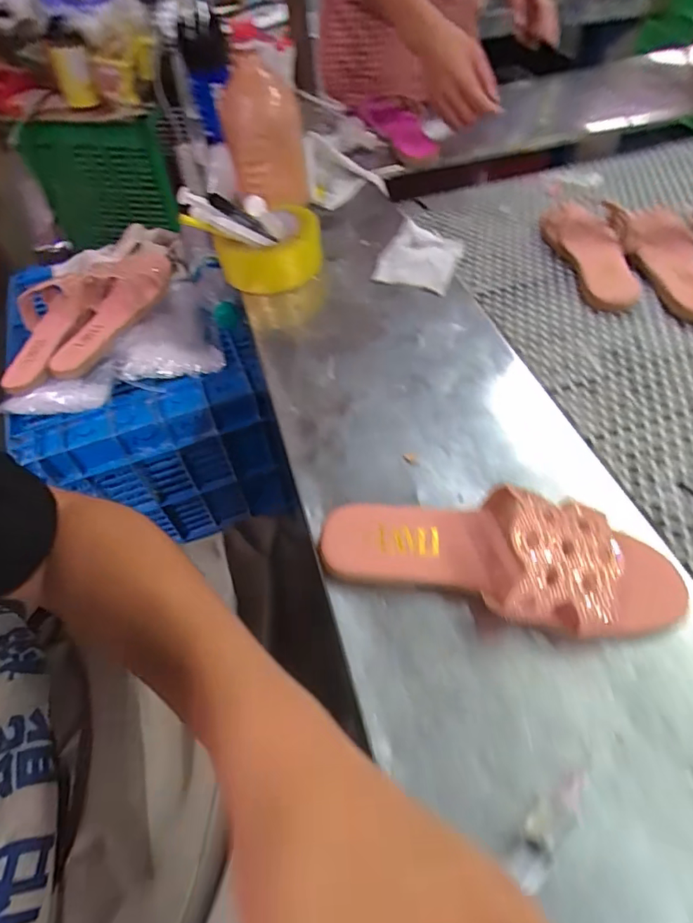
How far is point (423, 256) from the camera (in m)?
0.558
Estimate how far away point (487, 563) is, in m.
0.296
